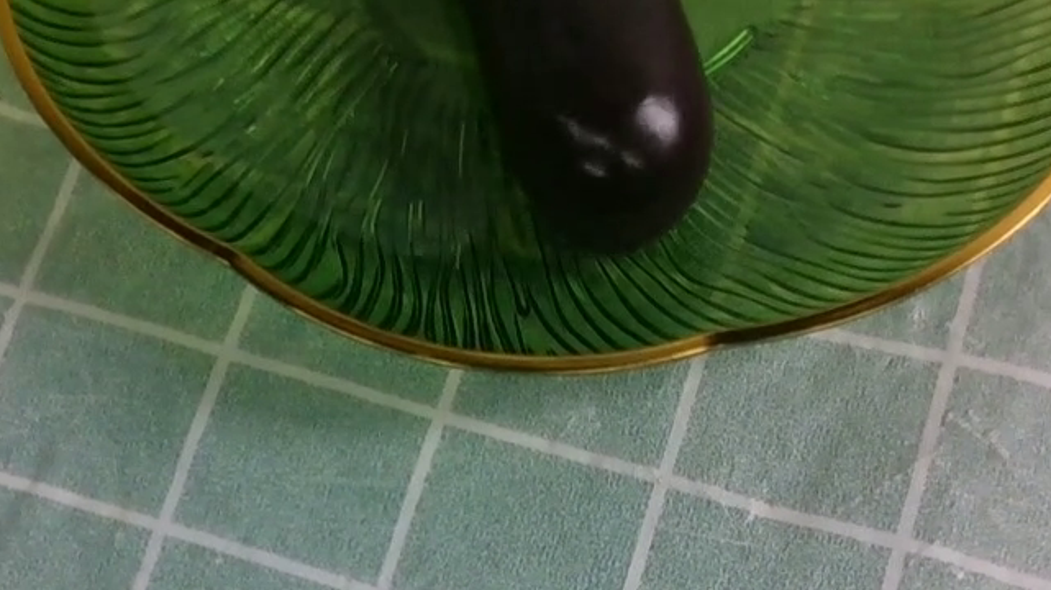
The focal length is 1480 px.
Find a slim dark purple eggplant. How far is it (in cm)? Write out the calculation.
Pixel: (587, 54)
Edge pixels: (485, 82), (685, 18)
Apparent size = √((685 - 485)² + (82 - 18)²) = 210 px
Physical size ≈ 4.0 cm
Distance = focal length × physical size / apparent size = 1480 × 4.0 / 210 = 28.2 cm
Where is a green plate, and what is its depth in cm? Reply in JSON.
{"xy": [930, 22], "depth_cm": 31.8}
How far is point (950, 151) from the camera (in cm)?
30.2
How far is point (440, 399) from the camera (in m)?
0.307
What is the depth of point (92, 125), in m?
0.294
